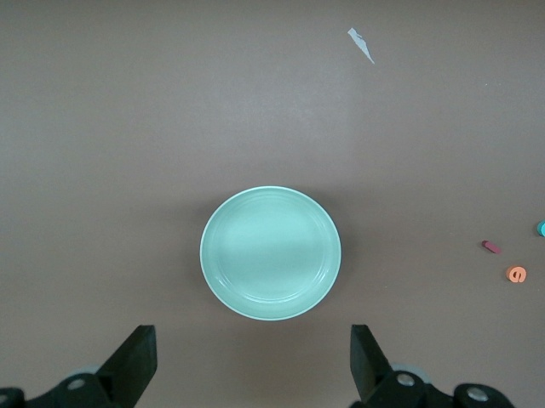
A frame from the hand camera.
For the white paper scrap near (x=352, y=33), what's the left/right correction for the gripper?
right: 11.4 centimetres
From where this photo was taken, how far away is the white paper scrap near (x=352, y=33)?
around 43.8 centimetres
what is distance of the green plate near (x=271, y=242) to the camera
around 48.1 centimetres
up/down in my cam frame to face the white paper scrap near (x=352, y=33)
up
How far sideways must you move the gripper to be aligned with the green plate near (x=271, y=242)?
right: 0.4 centimetres
